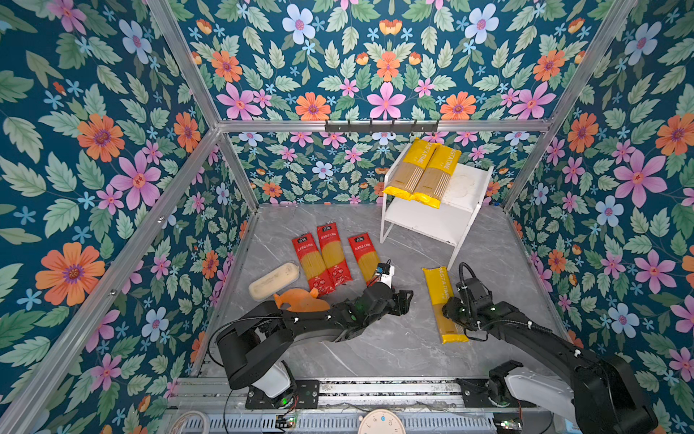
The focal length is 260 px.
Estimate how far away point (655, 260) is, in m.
0.63
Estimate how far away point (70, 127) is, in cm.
51.1
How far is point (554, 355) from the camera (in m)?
0.48
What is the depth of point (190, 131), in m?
0.85
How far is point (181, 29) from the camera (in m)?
0.74
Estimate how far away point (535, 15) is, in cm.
71.1
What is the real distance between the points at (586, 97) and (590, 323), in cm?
70.3
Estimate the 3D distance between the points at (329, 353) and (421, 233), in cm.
49.8
